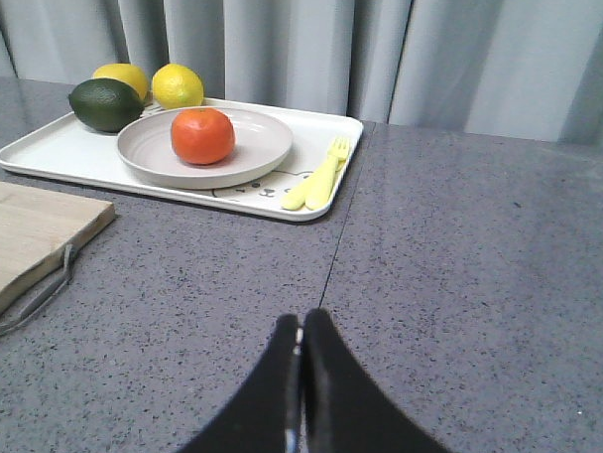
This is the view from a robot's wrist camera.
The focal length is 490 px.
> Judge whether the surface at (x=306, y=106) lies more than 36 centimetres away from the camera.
yes
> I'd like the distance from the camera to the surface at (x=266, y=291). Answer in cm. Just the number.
38.0
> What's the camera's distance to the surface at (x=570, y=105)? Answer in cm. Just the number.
63.2
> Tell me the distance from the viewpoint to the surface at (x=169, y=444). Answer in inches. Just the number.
10.8
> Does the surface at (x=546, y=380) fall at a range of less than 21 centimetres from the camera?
no
